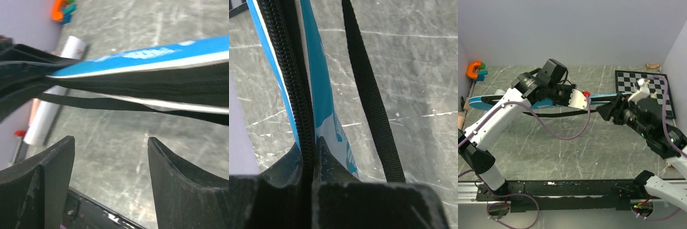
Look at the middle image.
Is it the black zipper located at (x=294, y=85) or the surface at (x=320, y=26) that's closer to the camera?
black zipper located at (x=294, y=85)

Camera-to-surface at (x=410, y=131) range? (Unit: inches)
16

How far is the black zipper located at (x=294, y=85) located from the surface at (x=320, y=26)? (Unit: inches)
15

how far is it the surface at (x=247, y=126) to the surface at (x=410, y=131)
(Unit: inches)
18

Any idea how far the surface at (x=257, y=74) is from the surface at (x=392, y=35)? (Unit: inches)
14

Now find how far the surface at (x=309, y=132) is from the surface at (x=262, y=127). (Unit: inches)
21

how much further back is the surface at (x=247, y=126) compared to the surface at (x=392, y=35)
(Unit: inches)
9

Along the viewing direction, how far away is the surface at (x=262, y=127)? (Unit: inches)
22

